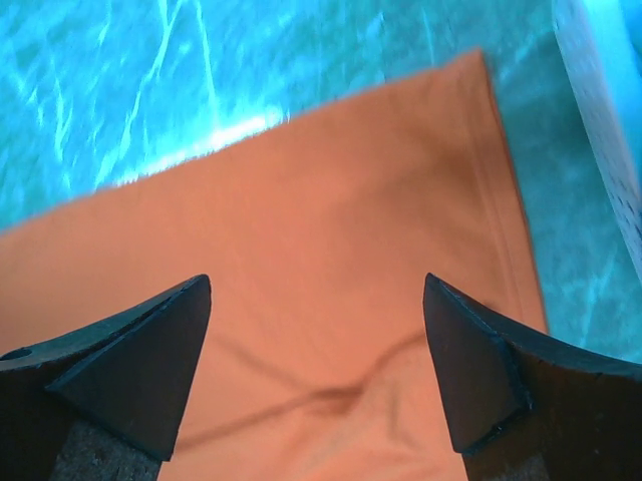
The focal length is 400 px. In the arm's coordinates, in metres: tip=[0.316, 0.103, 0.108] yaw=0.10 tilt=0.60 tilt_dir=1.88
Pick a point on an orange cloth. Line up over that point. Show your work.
Orange cloth: at (317, 224)
Where the gripper would land: (344, 223)
Error right in the picture ≈ -0.016 m
Error up in the picture ≈ -0.001 m
Picture right, in the arm's axes = (cos(yaw), sin(yaw)) = (cos(0.10), sin(0.10)) = (0.995, 0.100)
Picture up, in the arm's axes = (-sin(yaw), cos(yaw)) = (-0.100, 0.995)
Move = error right × picture right + error up × picture up = -0.016 × (0.995, 0.100) + (-0.001) × (-0.100, 0.995) = (-0.016, -0.003) m
Goal = tip + move = (0.316, 0.103) + (-0.016, -0.003) = (0.300, 0.100) m
Length of the move = √((-0.016)² + (-0.003)²) = 0.016 m
Lined up before moving (within 0.02 m)? 0.016 < 0.02, so yes
